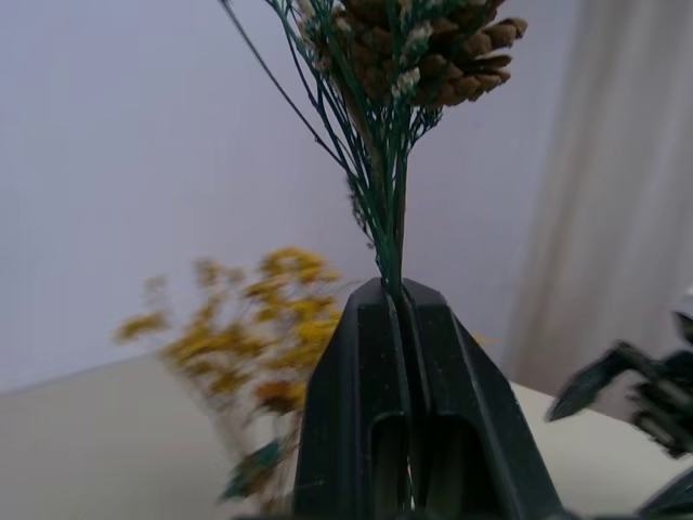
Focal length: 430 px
Q1. Q: distance between the surface at (654,106) and the surface at (565,181)?
A1. 25.8 cm.

Q2. Which one is more distant from the lens: the surface at (572,134) or the surface at (348,62)?
A2. The surface at (572,134).

Q3. Along the viewing direction, how far away is the surface at (602,223)?
A3. 113.1 cm.

